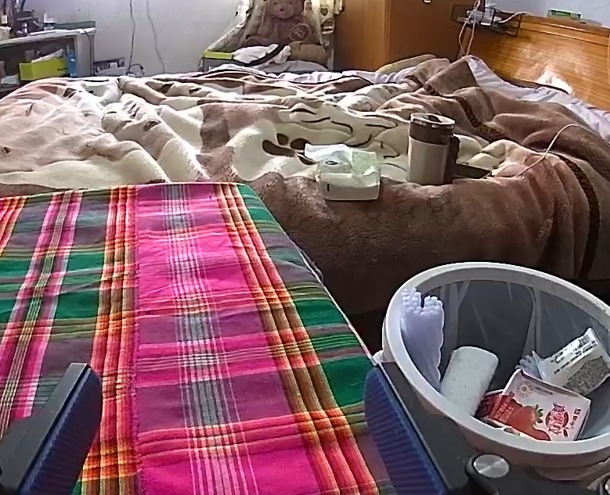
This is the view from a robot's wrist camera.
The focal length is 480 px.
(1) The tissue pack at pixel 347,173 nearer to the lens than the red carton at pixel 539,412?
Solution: No.
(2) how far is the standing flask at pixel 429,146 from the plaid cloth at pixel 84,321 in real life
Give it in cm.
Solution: 67.2 centimeters.
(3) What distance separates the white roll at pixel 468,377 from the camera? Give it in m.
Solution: 0.384 meters.
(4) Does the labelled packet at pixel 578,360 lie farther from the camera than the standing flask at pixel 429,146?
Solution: No.
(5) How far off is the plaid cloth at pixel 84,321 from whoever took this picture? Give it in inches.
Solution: 13.3 inches.
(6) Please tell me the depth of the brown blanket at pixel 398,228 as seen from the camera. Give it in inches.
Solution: 28.9 inches.
